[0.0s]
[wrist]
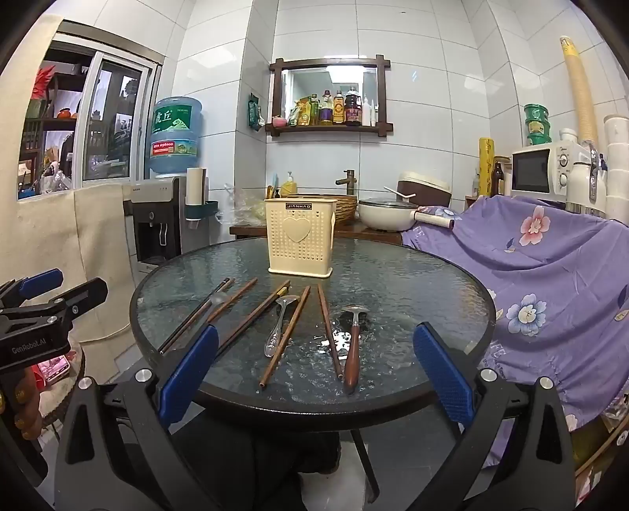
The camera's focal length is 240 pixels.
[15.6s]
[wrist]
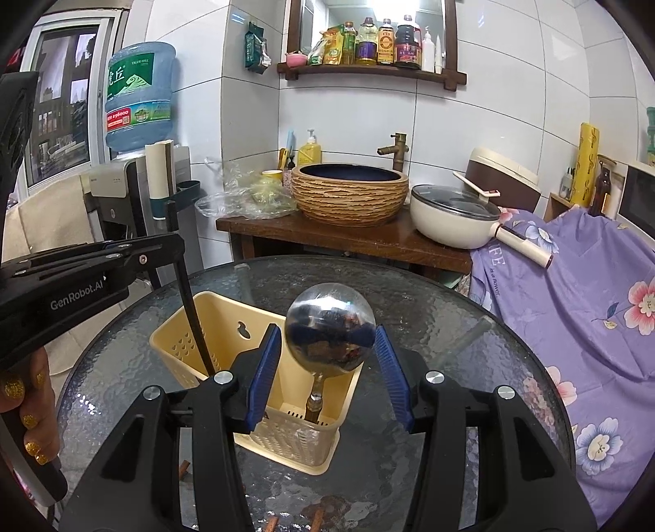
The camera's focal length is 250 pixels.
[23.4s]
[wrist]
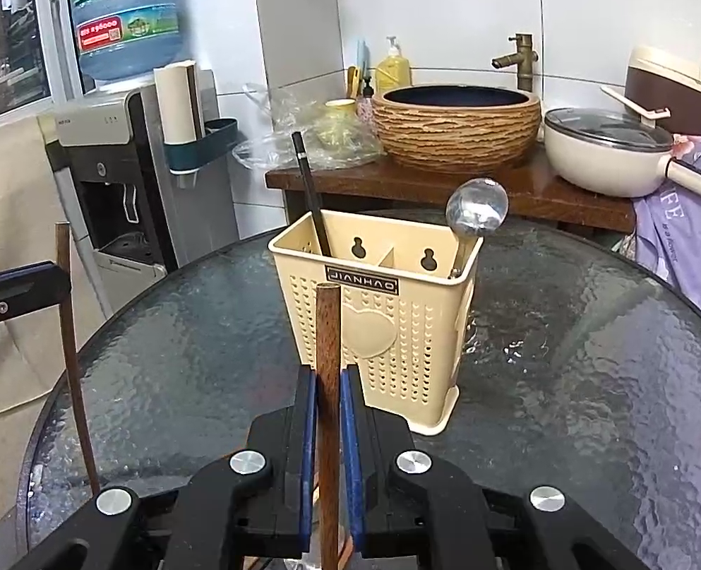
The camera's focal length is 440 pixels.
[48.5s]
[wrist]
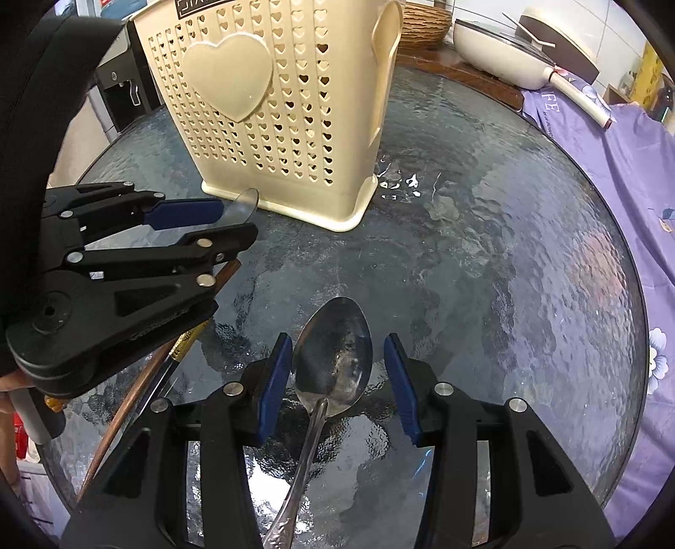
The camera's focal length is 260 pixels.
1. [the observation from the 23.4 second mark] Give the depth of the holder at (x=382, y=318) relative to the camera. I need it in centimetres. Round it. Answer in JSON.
{"value_cm": 29}
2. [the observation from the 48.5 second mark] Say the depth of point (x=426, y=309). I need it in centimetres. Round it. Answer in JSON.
{"value_cm": 14}
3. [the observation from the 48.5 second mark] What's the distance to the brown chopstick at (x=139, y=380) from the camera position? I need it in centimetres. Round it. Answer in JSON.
{"value_cm": 11}
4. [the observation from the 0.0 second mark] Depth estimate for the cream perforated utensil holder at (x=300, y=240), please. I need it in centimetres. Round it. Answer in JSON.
{"value_cm": 48}
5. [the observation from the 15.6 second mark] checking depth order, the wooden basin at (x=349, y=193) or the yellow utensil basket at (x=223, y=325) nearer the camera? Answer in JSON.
{"value": "yellow utensil basket"}
